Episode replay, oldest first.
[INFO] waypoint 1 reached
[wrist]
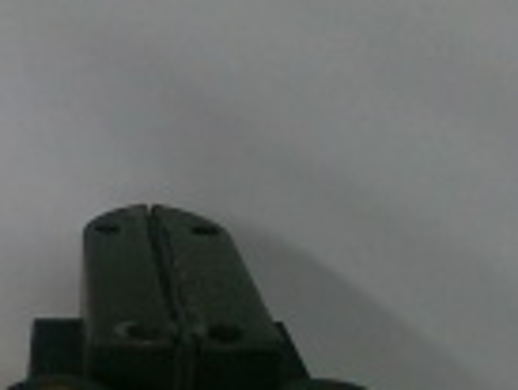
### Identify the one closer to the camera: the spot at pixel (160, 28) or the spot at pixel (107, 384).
spot at pixel (107, 384)

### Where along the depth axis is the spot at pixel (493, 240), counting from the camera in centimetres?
12.6

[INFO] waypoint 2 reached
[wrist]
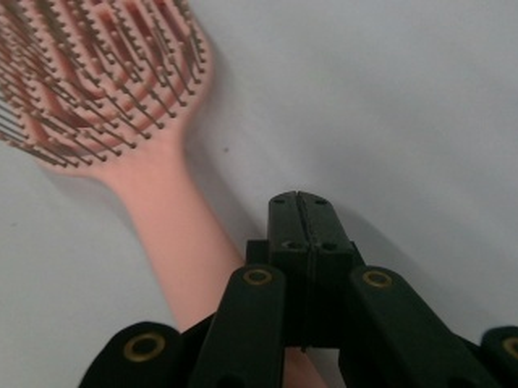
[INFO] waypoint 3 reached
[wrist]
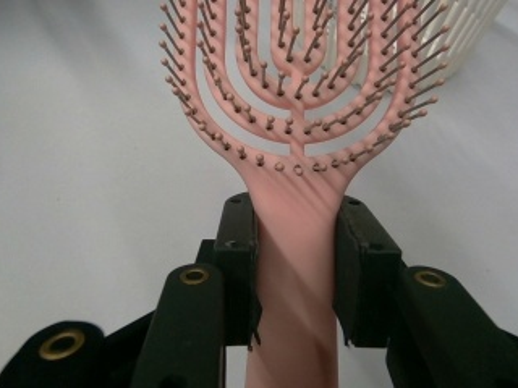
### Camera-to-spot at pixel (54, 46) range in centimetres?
29.6

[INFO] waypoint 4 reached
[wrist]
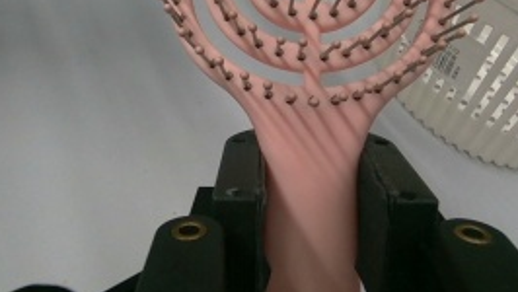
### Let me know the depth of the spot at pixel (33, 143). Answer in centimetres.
24.0

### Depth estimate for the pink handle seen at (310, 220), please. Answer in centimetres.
8.6

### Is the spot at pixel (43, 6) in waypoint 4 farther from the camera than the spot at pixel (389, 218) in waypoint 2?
Yes.

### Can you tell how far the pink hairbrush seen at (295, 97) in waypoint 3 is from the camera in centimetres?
7.4

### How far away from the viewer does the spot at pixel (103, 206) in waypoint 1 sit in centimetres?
11.7

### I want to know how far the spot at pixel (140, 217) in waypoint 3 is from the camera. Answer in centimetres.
21.2

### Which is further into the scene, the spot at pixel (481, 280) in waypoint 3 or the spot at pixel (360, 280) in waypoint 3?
spot at pixel (481, 280) in waypoint 3

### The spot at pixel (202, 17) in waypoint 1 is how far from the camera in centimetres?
12.6

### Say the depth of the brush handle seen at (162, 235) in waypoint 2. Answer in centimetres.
8.7

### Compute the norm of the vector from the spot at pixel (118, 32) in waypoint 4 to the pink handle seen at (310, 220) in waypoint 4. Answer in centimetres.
25.3

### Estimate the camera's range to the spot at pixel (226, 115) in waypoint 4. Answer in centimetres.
25.2

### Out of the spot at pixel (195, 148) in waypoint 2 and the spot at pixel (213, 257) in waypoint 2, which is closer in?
spot at pixel (213, 257) in waypoint 2

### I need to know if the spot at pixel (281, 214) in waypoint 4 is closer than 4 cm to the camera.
No.

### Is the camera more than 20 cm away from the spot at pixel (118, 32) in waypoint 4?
Yes.

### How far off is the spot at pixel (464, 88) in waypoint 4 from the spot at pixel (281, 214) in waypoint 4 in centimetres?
15.6

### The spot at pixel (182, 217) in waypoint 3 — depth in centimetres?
21.1

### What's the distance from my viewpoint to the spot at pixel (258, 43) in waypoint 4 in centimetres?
8.1

